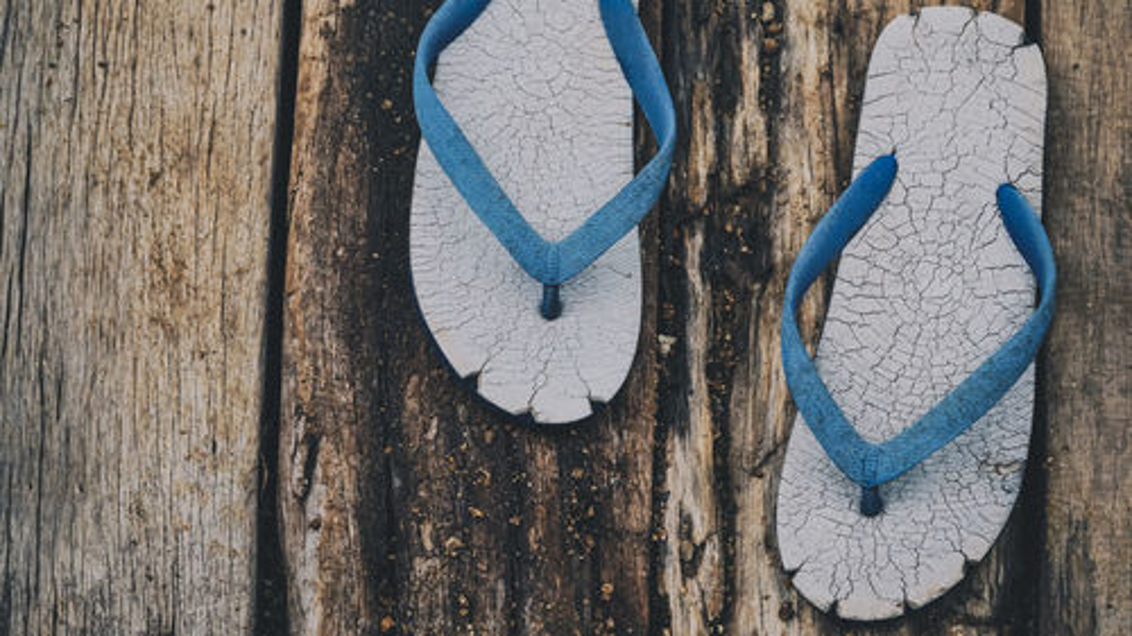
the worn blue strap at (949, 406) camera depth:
74.1 cm.
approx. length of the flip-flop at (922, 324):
27.9 cm.
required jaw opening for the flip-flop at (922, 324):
11.7 cm.
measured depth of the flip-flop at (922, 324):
80.0 cm.
